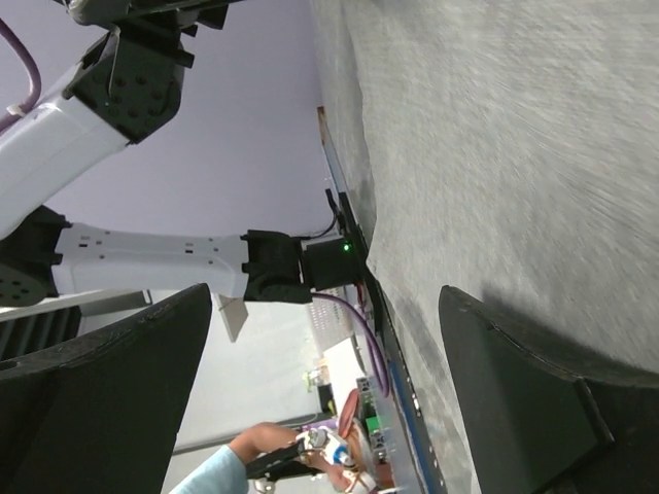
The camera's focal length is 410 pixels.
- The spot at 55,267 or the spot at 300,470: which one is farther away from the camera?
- The spot at 300,470
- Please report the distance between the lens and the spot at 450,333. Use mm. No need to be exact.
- 138 mm
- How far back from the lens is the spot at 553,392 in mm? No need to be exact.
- 71 mm
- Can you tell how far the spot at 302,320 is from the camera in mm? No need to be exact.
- 2676 mm
